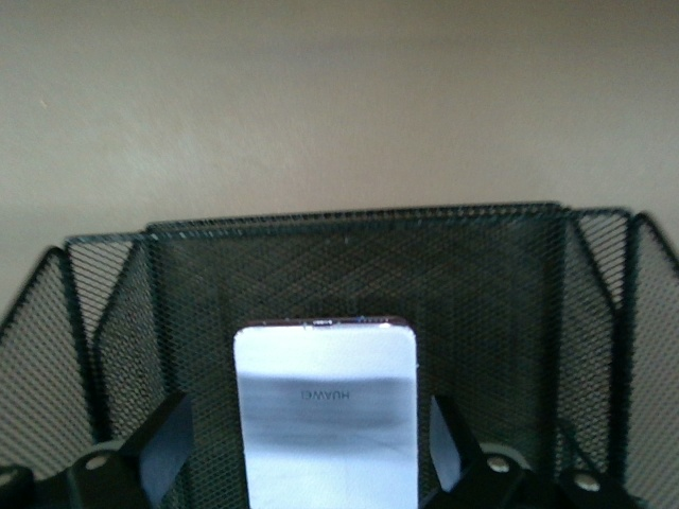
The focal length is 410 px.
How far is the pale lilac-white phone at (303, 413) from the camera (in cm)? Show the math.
Real size ≈ 7.3 cm
Edges: (240, 415), (417, 412)
Apparent size = √((417 - 240)² + (415 - 412)²) = 177 px
Depth = focal length × real size / apparent size = 410 × 7.3 / 177 = 16.9 cm
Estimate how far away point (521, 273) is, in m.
0.239
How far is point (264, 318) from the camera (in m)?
0.247
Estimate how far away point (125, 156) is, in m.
0.237
